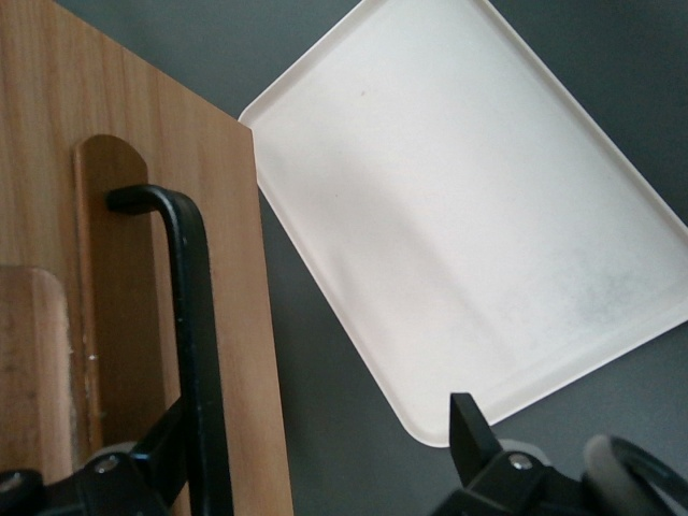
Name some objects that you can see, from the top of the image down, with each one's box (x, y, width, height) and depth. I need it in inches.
white plastic tray: [240, 0, 448, 446], 14.4 in
wooden cabinet door: [0, 0, 292, 515], 5.8 in

